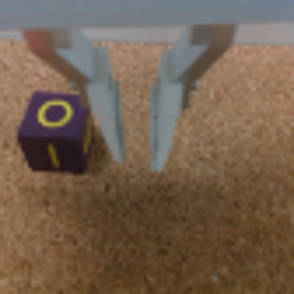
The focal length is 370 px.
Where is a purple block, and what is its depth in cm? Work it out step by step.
Location: (54, 131)
Edge pixels: (51, 168), (59, 95)
Apparent size = √((59 − 51)² + (168 − 95)²) = 73 px
True size ≈ 4.4 cm
Depth = focal length × true size / apparent size = 370 × 4.4 / 73 = 22.3 cm
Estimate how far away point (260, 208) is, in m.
0.22
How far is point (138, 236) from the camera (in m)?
0.20
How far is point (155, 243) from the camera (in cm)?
20.1
